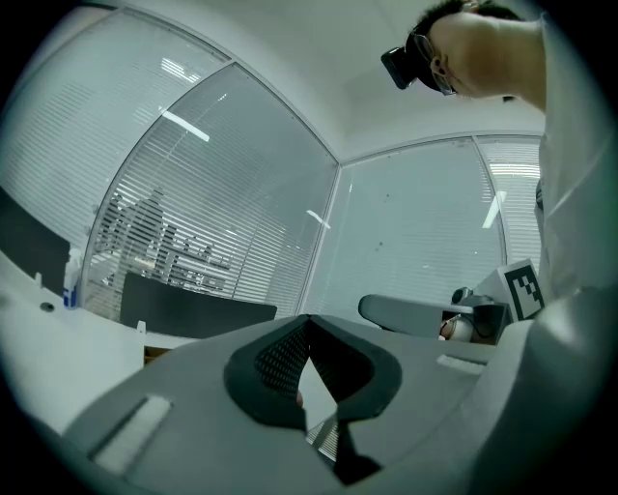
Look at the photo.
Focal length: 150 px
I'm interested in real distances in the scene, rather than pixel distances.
direct distance pixel (193,147)–pixel (235,164): 22.0 centimetres
straight-line distance pixel (419,324) to pixel (382,172): 113.9 centimetres
farther from viewpoint pixel (193,147) vs pixel (355,254): Pixel (355,254)
